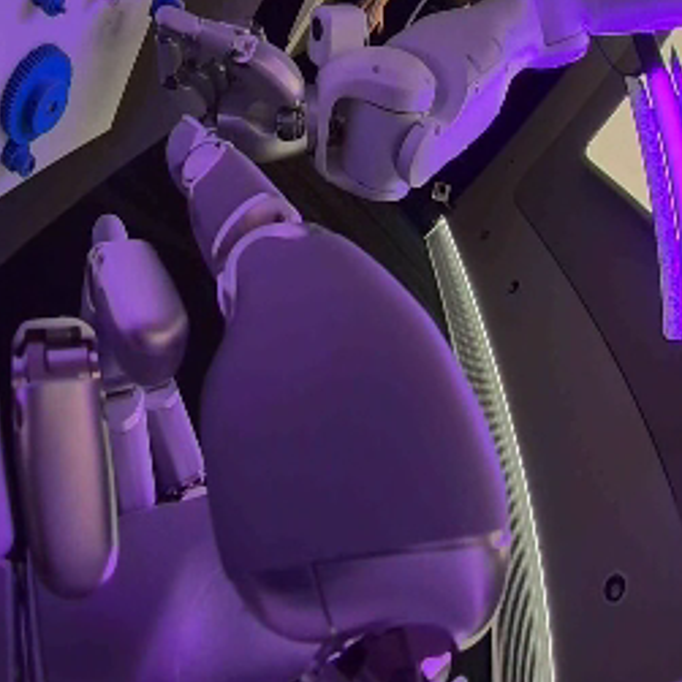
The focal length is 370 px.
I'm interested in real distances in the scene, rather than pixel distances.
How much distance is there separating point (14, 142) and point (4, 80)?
4.7 centimetres

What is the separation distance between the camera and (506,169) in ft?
9.280

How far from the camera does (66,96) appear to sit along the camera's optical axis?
175 millimetres

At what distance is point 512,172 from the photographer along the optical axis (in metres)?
2.759

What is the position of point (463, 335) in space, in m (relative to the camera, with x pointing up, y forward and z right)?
(0.015, 2.445, 0.810)

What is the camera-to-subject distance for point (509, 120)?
114.07 inches

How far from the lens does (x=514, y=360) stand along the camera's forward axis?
207.8cm

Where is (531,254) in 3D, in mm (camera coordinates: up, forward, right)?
(405, 2309, 1266)

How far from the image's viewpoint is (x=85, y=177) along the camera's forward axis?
1.110 feet

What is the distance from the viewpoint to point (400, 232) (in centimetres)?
279.0

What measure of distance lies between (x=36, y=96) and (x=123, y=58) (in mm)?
140

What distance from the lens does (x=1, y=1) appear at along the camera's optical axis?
0.091m

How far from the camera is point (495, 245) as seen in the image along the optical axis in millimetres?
2585

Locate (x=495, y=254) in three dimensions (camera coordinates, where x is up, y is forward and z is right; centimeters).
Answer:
(45.3, 256.1, 111.9)

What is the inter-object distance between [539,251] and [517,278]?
0.652ft

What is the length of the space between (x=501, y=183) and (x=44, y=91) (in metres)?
3.172
